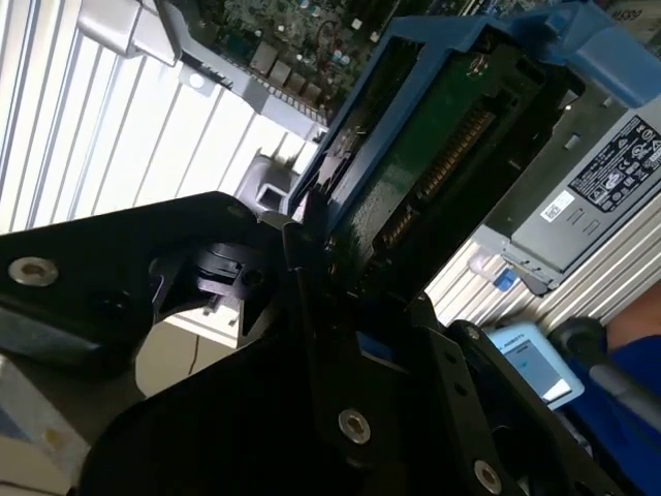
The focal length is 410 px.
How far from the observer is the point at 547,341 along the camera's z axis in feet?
1.918

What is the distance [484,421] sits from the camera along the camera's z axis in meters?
0.081

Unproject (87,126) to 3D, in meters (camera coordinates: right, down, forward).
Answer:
(-0.266, -0.131, 0.446)

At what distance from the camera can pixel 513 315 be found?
1.940 feet

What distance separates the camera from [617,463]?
83.4 centimetres

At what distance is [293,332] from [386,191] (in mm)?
51

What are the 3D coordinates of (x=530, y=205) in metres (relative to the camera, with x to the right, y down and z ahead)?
(0.166, -0.034, 0.335)

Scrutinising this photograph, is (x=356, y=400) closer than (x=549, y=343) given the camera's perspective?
Yes

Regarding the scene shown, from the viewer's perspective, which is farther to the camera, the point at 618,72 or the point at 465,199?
the point at 465,199

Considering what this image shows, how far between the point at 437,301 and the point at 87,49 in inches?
20.04

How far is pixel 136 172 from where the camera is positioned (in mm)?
475

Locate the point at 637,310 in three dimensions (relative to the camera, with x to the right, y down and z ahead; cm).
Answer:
(57.0, 11.9, 74.6)

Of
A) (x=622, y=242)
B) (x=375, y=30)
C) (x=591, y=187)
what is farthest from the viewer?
(x=622, y=242)

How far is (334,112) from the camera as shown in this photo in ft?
1.355

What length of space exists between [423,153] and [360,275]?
0.119ft

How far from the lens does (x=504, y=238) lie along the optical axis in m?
0.333

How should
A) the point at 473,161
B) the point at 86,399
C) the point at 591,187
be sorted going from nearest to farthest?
the point at 86,399 → the point at 473,161 → the point at 591,187

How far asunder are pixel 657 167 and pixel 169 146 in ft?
1.509

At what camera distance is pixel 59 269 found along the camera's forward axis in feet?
0.229

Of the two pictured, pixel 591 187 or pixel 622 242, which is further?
pixel 622 242

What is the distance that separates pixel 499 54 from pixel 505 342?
0.558 meters

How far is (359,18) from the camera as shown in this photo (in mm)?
380

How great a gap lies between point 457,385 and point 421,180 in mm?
50
